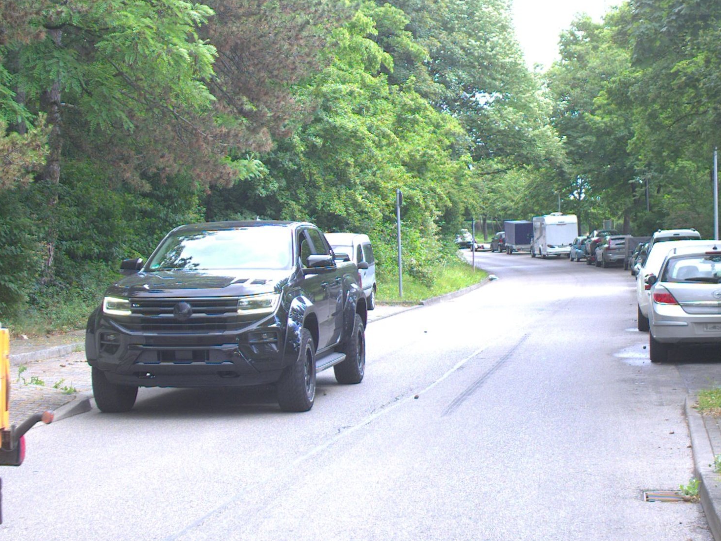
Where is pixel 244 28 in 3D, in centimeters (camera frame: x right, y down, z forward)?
(-204, -423, 2940)

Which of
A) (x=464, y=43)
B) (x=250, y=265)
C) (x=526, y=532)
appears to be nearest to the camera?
(x=526, y=532)

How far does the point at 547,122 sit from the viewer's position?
258ft

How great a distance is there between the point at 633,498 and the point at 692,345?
10.7m

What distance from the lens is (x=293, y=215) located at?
44.7 metres

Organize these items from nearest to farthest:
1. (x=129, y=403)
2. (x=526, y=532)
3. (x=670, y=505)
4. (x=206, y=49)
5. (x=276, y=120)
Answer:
(x=526, y=532) < (x=670, y=505) < (x=129, y=403) < (x=206, y=49) < (x=276, y=120)

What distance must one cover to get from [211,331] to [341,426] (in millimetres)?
1695

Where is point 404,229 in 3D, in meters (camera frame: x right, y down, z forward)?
(1.27, -1.17, 48.12)

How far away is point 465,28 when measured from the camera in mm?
77347

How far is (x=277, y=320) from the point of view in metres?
15.3

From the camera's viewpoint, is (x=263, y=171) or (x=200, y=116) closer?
(x=200, y=116)

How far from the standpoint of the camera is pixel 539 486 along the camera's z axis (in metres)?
10.6

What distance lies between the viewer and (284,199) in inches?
1766

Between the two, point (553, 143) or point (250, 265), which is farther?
point (553, 143)

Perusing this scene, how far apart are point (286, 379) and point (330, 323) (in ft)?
3.17

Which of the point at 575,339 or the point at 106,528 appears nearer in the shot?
the point at 106,528

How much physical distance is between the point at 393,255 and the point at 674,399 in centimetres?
3074

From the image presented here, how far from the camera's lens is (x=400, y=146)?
47.7 meters

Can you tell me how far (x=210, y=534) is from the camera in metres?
8.96

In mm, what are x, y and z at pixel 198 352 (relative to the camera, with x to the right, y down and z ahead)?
(-1486, 741, 15307)

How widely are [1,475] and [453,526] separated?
9.22 ft

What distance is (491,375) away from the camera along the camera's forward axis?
19630 mm

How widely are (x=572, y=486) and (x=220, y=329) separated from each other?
5.35 m
